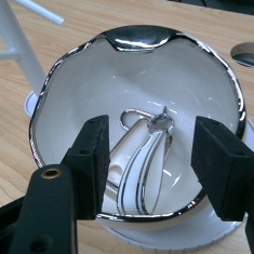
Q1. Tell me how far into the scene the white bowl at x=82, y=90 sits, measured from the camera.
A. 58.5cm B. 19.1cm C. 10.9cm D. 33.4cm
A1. B

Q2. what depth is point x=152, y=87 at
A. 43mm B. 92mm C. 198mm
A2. C

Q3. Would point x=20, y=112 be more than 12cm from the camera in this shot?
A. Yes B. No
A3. A

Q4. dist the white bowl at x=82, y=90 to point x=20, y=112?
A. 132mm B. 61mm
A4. A

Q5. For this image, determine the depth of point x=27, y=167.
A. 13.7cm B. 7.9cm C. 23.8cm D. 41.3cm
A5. C

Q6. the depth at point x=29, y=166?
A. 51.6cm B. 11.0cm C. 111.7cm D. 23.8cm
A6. D

